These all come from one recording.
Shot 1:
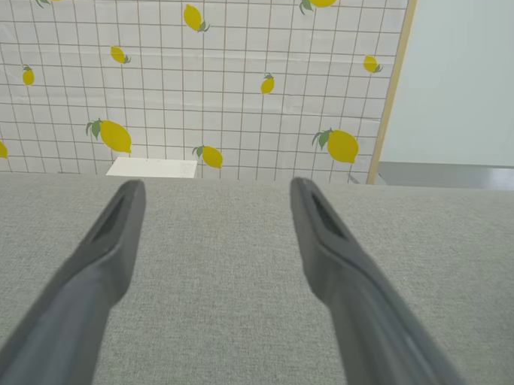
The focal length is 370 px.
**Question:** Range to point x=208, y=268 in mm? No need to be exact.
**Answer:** about 307 mm

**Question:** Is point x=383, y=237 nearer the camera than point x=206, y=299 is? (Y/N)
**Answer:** N

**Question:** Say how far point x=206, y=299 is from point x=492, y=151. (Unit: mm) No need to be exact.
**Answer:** about 1215 mm

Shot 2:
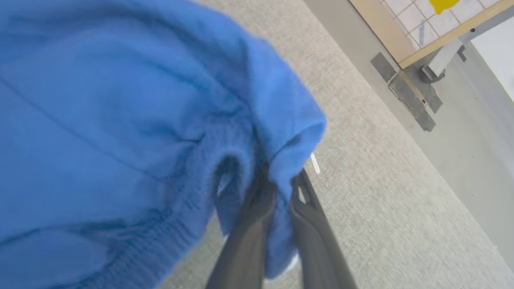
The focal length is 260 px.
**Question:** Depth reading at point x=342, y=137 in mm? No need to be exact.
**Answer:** about 171 mm

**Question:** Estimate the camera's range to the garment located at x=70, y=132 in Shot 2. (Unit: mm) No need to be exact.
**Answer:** about 108 mm

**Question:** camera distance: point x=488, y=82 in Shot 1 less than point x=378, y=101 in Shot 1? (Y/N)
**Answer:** N

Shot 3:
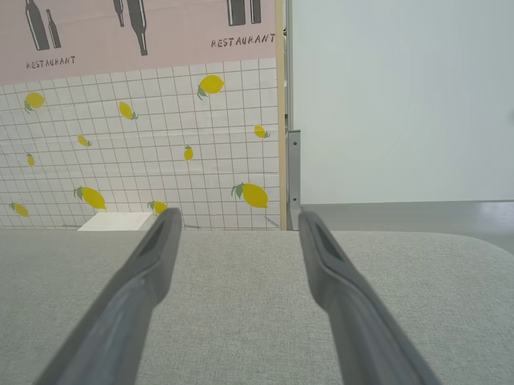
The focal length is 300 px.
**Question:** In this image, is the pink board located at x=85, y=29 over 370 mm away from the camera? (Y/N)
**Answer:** Y

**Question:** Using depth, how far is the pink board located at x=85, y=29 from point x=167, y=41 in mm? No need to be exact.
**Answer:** about 249 mm

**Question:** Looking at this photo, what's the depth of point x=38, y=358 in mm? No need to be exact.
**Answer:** about 269 mm

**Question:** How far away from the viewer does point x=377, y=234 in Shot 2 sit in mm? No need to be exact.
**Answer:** about 164 mm

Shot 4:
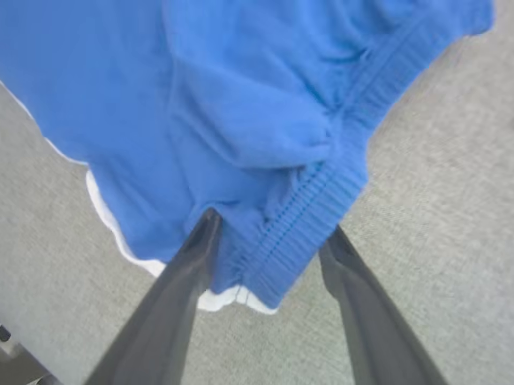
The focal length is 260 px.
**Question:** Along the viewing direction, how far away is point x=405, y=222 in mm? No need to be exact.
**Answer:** about 130 mm

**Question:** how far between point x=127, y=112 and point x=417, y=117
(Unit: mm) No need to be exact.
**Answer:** about 149 mm

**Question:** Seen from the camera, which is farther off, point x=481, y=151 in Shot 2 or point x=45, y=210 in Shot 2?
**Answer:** point x=481, y=151 in Shot 2

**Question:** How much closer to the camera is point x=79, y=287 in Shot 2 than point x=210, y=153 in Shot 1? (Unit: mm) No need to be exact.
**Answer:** 869 mm

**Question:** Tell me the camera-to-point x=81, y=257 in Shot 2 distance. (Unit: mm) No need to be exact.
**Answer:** about 102 mm

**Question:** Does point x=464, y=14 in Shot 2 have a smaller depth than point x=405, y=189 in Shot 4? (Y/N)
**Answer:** N

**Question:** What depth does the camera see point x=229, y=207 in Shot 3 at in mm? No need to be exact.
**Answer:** about 1015 mm

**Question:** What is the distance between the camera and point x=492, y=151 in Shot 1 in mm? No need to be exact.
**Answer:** about 1210 mm

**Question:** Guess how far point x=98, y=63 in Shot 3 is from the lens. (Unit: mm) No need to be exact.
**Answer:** about 848 mm

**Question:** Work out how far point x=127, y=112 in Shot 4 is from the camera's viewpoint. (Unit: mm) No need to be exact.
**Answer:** about 133 mm

